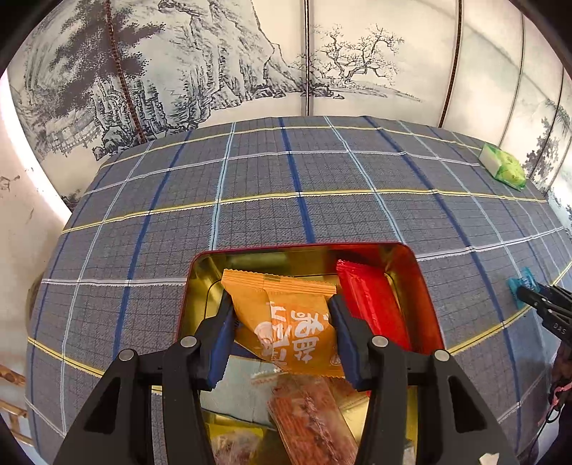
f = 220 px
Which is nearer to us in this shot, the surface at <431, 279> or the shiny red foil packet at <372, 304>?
shiny red foil packet at <372, 304>
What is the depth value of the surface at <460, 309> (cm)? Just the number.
16.7
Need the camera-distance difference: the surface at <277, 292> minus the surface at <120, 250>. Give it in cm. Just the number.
-12.2
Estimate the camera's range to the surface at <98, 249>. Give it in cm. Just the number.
23.0
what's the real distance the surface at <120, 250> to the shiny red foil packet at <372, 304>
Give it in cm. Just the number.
29.0
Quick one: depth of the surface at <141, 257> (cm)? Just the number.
22.0
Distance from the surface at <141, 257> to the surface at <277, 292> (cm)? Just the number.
20.1
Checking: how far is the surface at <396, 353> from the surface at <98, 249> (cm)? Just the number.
34.8
